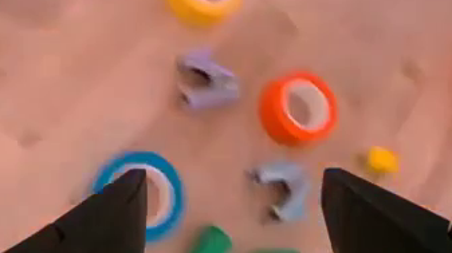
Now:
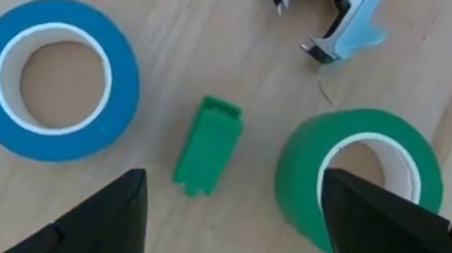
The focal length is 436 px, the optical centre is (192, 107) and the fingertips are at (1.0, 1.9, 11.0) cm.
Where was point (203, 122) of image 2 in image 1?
[210, 237]
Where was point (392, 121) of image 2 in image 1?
out of view
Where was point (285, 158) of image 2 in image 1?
out of view
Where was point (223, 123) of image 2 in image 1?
[221, 239]
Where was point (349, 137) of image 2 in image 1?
out of view
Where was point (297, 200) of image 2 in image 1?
out of view
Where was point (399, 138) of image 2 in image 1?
out of view
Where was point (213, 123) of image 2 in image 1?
[218, 240]
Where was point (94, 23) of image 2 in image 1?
[168, 170]
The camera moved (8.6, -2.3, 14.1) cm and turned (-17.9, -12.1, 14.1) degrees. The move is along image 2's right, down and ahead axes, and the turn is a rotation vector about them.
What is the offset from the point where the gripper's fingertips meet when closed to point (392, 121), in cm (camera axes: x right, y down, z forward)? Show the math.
Same point in image 1: out of view, so can't triangulate
Estimated depth: about 17.3 cm
Right of the camera = (x - centre x) * depth / focal length = (392 - 192) * 17.3 / 436 = 7.9 cm
Down from the camera = (y - centre y) * depth / focal length = (121 - 107) * 17.3 / 436 = 0.6 cm
From the fingertips = (right, down, depth) - fingertips = (7.9, 0.6, 17.3) - (1.0, 1.9, 11.0) = (6.9, -1.3, 6.3) cm
Is that point where the fingertips would close? no
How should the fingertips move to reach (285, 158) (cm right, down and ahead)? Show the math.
Same point in image 1: out of view, so can't triangulate
Estimated depth: about 18.5 cm
Right of the camera = (x - centre x) * depth / focal length = (285 - 192) * 18.5 / 436 = 3.9 cm
Down from the camera = (y - centre y) * depth / focal length = (158 - 107) * 18.5 / 436 = 2.2 cm
From the fingertips = (right, down, depth) - fingertips = (3.9, 2.2, 18.5) - (1.0, 1.9, 11.0) = (2.9, 0.3, 7.5) cm
Is that point where the fingertips would close? no
